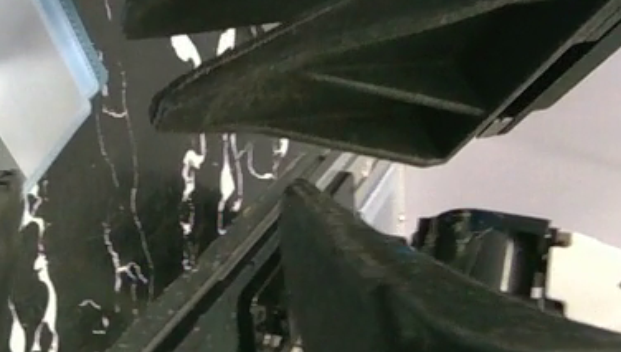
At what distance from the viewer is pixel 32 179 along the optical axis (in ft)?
0.699

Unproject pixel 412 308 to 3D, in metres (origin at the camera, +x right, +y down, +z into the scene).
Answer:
(0.011, 0.014, 0.085)

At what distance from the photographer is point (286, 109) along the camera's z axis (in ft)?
0.586

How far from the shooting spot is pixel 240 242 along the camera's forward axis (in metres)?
0.403

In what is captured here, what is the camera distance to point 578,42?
165 millimetres

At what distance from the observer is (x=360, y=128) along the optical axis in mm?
192

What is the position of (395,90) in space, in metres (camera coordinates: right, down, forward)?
(0.019, -0.020, 0.174)

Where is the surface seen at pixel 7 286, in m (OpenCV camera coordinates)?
(-0.056, 0.021, 0.127)

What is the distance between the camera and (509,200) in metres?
0.750

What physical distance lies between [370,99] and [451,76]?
21 mm

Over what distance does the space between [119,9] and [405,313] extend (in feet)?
0.711

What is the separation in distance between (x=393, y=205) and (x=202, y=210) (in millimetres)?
419

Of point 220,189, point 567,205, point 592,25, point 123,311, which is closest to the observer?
point 592,25

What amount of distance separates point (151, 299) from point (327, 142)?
0.529 feet

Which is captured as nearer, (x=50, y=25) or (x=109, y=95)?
(x=50, y=25)

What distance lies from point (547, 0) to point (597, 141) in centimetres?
57.4

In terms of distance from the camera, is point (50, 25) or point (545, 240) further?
point (545, 240)

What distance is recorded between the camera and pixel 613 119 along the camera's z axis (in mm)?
685

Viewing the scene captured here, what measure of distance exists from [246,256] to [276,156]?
66mm

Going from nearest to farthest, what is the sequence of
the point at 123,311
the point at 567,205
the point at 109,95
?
1. the point at 109,95
2. the point at 123,311
3. the point at 567,205

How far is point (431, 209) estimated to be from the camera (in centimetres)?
78.0

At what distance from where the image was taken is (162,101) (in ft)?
0.538
